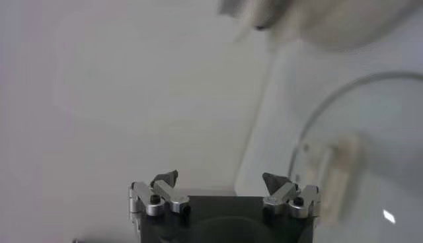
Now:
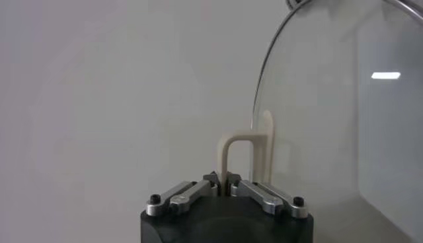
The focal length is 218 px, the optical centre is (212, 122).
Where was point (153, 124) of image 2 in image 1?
[68, 68]
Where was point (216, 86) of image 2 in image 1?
[143, 55]
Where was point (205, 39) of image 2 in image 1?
[146, 9]
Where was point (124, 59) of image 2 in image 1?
out of view
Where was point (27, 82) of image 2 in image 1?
out of view
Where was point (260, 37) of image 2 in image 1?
[195, 29]
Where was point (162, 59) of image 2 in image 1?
[99, 10]
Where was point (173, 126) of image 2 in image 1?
[89, 77]
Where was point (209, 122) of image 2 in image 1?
[126, 86]
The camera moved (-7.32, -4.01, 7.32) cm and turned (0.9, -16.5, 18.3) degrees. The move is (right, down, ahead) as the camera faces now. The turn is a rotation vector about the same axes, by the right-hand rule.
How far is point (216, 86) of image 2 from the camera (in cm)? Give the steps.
In image 1: (143, 55)
Lens distortion: small
Corrected for the turn = (143, 55) rotated by (-0.9, 16.5, -18.3) degrees = (191, 76)
Disparity in x = 191 − 216 = -25 px
Pixels from centre = 191 − 212 = -21 px
Depth = (focal length × move right − pixels from centre × move ahead) ÷ disparity = (218 × (-7.32) − (-21) × 7.32) ÷ (-25) = (-1595.76 − (-153.72)) ÷ (-25) = -1442.04 ÷ (-25) = 57.7 cm
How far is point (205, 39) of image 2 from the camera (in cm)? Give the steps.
In image 1: (146, 9)
Lens distortion: small
Corrected for the turn = (146, 9) rotated by (-0.9, 16.5, -18.3) degrees = (181, 35)
Disparity in x = 181 − 205 = -24 px
Pixels from centre = 181 − 212 = -31 px
Depth = (focal length × move right − pixels from centre × move ahead) ÷ disparity = (218 × (-7.32) − (-31) × 7.32) ÷ (-24) = (-1595.76 − (-226.92)) ÷ (-24) = -1368.84 ÷ (-24) = 57.0 cm
